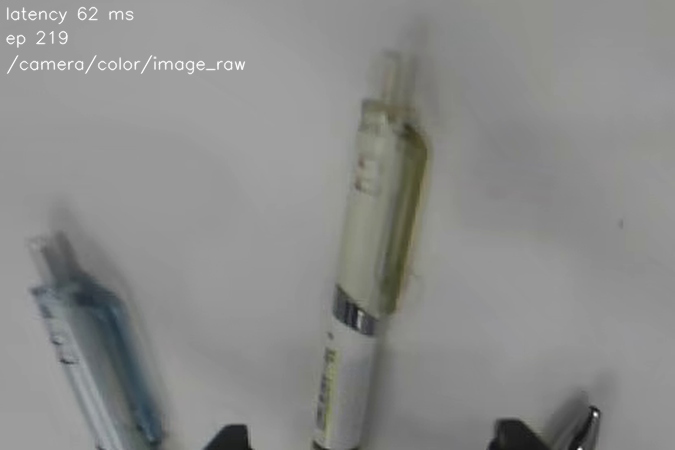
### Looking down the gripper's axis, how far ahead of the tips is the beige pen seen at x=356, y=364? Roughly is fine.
In the gripper's forward direction, the gap from the tips to the beige pen seen at x=356, y=364 measures 4 cm.

